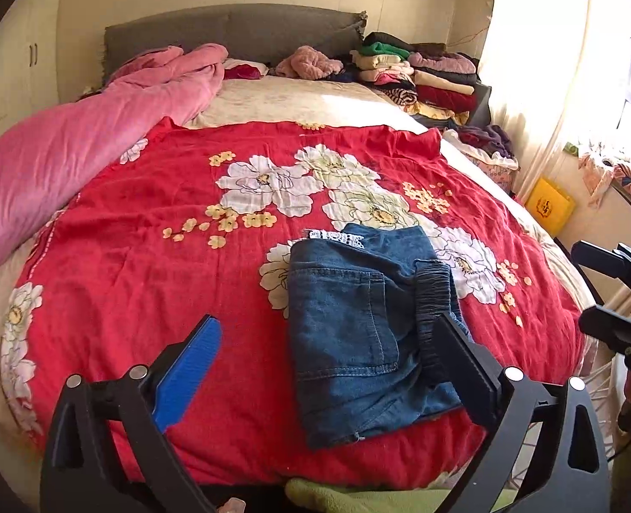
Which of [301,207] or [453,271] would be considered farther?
[301,207]

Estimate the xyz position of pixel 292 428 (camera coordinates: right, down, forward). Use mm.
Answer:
(-19, 138, 179)

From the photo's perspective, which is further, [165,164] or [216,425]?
[165,164]

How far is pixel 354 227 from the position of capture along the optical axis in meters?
0.317

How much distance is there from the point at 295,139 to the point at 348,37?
1801 mm

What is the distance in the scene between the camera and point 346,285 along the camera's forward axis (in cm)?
23.2

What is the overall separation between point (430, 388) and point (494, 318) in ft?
0.499

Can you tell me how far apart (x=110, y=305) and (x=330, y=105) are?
0.999 metres

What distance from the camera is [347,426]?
15.3 cm

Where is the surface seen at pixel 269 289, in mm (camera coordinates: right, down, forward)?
(-47, 34, 263)

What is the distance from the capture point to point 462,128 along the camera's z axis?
1416mm

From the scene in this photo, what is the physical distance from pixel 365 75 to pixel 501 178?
3.706ft

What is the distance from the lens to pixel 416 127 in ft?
2.891

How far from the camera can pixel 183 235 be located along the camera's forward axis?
0.307m

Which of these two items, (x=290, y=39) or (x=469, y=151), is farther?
(x=290, y=39)

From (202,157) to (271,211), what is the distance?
0.176 metres

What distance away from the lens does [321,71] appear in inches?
54.42

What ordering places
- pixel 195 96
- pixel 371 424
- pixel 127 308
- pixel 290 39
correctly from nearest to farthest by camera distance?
1. pixel 371 424
2. pixel 127 308
3. pixel 195 96
4. pixel 290 39

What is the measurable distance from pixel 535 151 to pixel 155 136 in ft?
6.258

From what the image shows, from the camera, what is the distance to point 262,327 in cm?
23.4

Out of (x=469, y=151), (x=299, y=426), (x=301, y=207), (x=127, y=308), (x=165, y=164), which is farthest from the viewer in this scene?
(x=469, y=151)

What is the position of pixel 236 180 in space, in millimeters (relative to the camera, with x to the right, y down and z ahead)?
(-121, -115, 381)

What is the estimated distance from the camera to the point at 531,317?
0.881 ft
